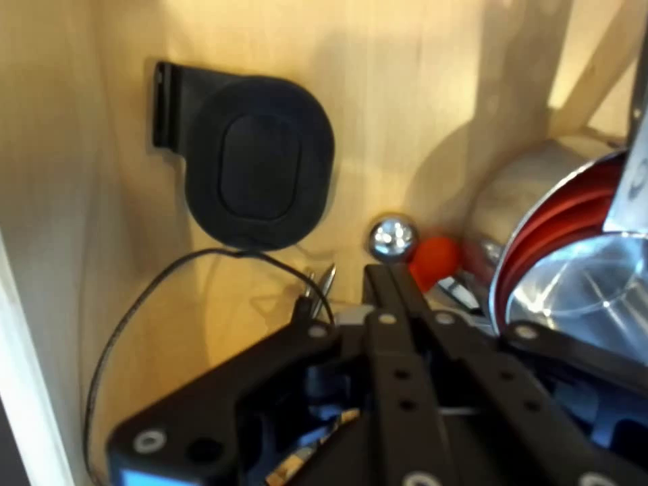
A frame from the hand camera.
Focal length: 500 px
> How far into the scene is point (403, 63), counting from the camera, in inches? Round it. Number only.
7
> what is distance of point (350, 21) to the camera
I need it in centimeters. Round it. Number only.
18
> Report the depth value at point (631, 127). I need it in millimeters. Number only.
150
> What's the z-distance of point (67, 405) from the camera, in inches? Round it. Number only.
5
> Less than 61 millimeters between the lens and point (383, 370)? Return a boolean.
false
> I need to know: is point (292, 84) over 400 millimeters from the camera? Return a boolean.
false
